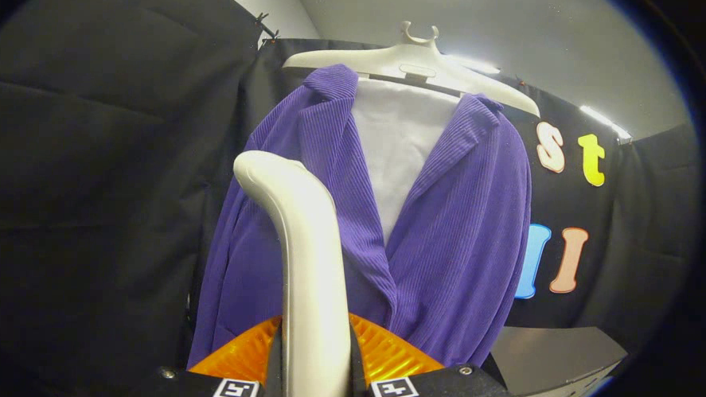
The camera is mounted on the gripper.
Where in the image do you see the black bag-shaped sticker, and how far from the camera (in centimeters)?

Not found

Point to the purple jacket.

x=458, y=242

